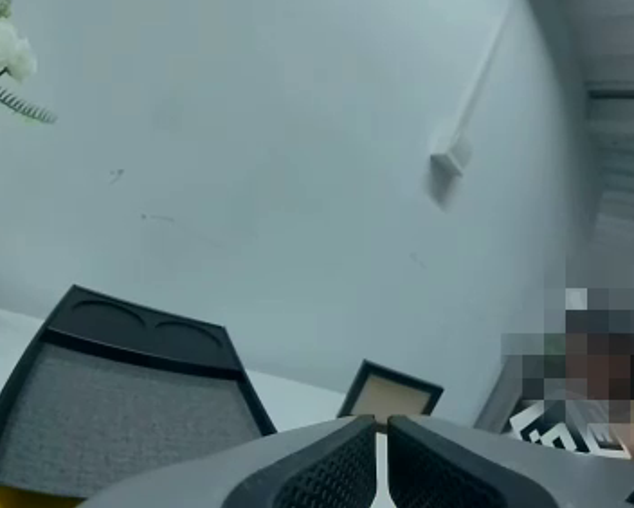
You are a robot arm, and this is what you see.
Roughly how far is the point at x=526, y=242 from the point at x=451, y=58 in the actual scene, in cm?
80.4
depth from camera for the point at x=451, y=58
Give it in cm.
55.1
Which object has the greater depth, the point at x=395, y=211 or the point at x=208, y=272?
point at x=395, y=211
Tell me how far into the scene the point at x=368, y=287 sits, measured from the camera. Give it in cm.
58.0
